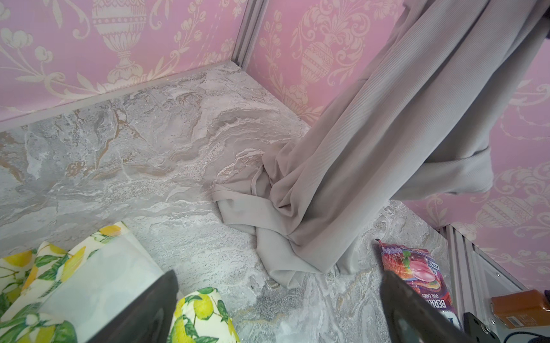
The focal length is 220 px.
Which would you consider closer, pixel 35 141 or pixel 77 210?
pixel 77 210

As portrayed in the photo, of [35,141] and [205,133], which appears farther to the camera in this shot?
[205,133]

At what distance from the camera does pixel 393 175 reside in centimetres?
22.9

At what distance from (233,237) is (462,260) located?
21.62 inches

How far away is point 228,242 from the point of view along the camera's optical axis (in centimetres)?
31.6

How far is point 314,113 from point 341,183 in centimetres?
38.1

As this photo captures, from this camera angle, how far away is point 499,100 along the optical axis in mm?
186

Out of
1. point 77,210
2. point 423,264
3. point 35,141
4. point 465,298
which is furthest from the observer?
point 465,298

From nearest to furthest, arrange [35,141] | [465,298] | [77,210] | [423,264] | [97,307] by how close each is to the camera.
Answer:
[97,307]
[77,210]
[35,141]
[423,264]
[465,298]

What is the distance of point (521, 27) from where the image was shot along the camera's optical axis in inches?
6.23

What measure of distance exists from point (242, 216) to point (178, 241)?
9.5 centimetres

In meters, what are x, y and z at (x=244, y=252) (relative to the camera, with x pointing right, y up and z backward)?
(-0.043, -0.108, -0.316)

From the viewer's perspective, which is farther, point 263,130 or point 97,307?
point 263,130

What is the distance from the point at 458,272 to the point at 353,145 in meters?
0.456

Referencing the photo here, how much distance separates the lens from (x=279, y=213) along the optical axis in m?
0.365

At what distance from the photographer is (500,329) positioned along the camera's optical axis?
43.1 cm

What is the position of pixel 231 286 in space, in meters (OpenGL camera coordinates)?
(-0.055, -0.138, -0.287)

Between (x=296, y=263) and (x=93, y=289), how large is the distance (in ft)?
0.792

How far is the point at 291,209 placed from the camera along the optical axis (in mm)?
336

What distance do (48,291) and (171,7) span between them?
413mm

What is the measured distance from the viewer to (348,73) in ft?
1.699

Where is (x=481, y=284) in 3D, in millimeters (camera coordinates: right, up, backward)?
(463, -237, -489)

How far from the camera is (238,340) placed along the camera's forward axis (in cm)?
21.1
